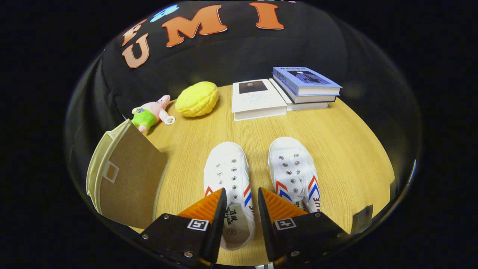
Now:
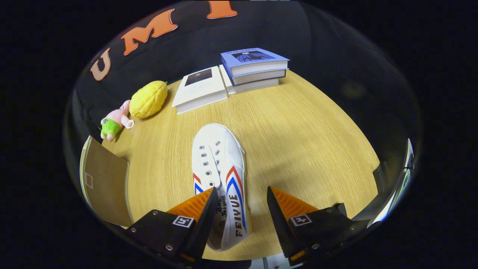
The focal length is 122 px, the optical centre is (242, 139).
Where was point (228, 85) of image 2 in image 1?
[287, 102]
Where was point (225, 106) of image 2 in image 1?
[286, 121]
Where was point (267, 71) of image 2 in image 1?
[324, 95]
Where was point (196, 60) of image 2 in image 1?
[244, 68]
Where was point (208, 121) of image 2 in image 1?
[271, 133]
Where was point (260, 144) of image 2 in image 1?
[321, 159]
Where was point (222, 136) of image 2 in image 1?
[301, 149]
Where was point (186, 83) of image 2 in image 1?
[240, 91]
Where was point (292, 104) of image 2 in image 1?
[341, 127]
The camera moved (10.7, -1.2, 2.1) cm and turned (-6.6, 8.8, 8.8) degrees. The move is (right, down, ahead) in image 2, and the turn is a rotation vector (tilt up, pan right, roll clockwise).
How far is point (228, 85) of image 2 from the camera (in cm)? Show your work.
Same point in image 1: (287, 102)
Lens distortion: too large to triangulate
Depth by eye ≈ 32.9 cm
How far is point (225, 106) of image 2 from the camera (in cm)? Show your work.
Same point in image 1: (286, 121)
Lens distortion: too large to triangulate
Depth by eye ≈ 32.0 cm
